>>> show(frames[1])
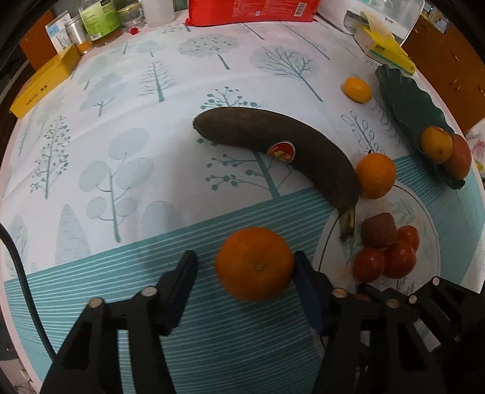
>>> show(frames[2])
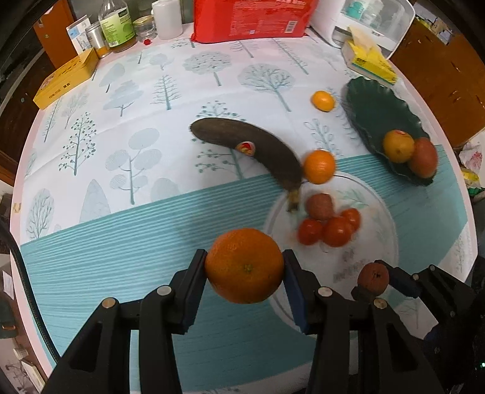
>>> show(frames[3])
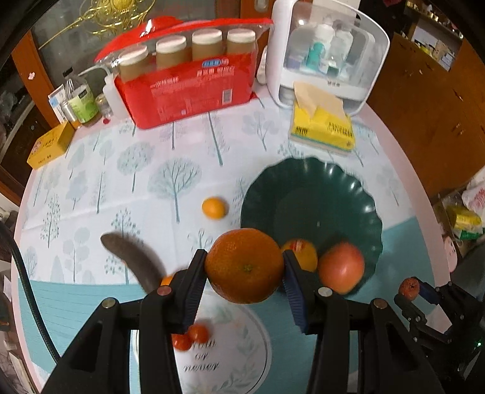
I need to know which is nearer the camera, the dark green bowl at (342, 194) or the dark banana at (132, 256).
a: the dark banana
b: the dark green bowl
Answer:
a
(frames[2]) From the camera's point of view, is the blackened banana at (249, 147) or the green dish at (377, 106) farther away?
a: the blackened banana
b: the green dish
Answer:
b
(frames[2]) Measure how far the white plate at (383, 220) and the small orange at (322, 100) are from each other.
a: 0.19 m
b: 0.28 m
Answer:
a
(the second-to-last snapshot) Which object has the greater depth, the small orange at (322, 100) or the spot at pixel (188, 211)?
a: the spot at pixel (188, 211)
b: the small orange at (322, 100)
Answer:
b
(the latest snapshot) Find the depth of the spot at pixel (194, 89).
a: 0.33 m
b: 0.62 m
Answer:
a
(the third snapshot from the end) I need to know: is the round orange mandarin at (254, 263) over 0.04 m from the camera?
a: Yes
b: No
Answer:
a
